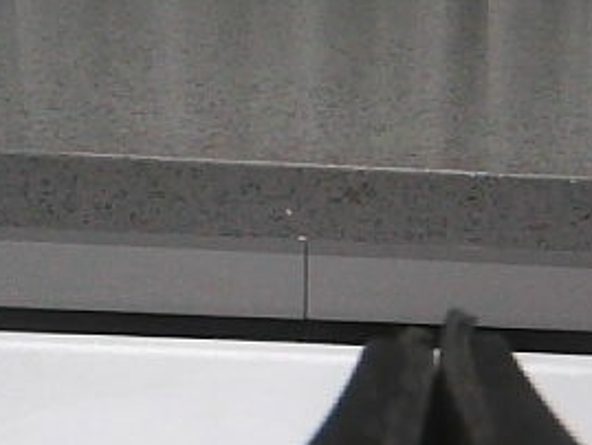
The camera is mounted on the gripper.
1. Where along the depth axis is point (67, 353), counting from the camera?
554 mm.
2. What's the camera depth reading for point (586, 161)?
525 mm.
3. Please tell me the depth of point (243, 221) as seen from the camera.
536 mm.
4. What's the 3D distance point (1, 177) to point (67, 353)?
92 mm.
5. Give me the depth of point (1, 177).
542 mm.
